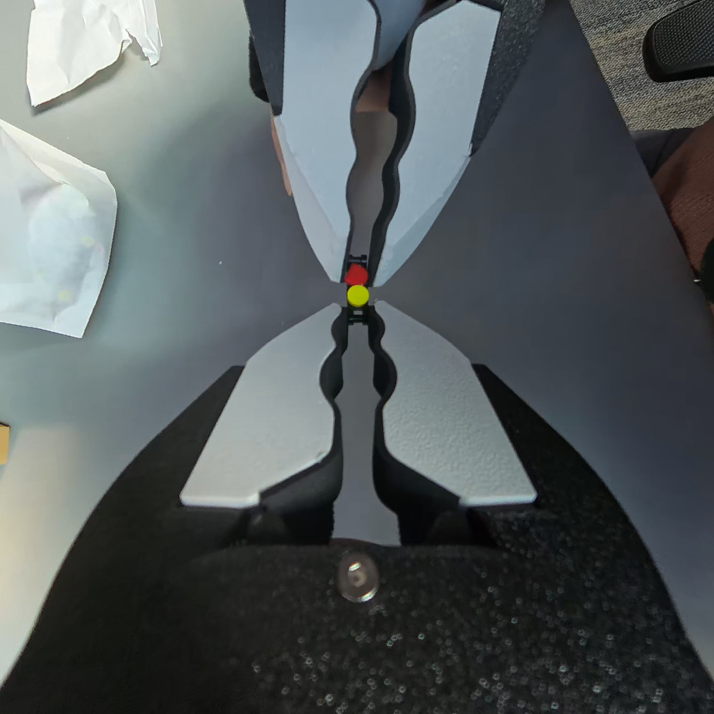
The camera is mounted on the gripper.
Who's closer to the camera, the spot at pixel (292, 385) or the spot at pixel (93, 56)?
[1] the spot at pixel (93, 56)
[2] the spot at pixel (292, 385)
Answer: 2
As seen in the photo, which lies farther from the camera: the spot at pixel (96, 297) or the spot at pixel (601, 483)?
[1] the spot at pixel (601, 483)
[2] the spot at pixel (96, 297)
Answer: 2
How far are the spot at pixel (292, 385) and the spot at pixel (210, 196) from each other?
[1] 16 in
[2] 9 in
[3] 30 in
[4] 5 in
Answer: 2
the spot at pixel (39, 463) vs the spot at pixel (706, 370), which is further away
[1] the spot at pixel (706, 370)
[2] the spot at pixel (39, 463)
Answer: 2
In three-dimensional space, how far apart are the spot at pixel (93, 56) and the spot at pixel (706, 370)?
[1] 19 in
[2] 11 in
[3] 6 in
Answer: 1
Determine the distance from the spot at pixel (601, 483) to the spot at pixel (96, 297).
[1] 12 in
[2] 35 in
[3] 60 in
[4] 20 in
Answer: 1
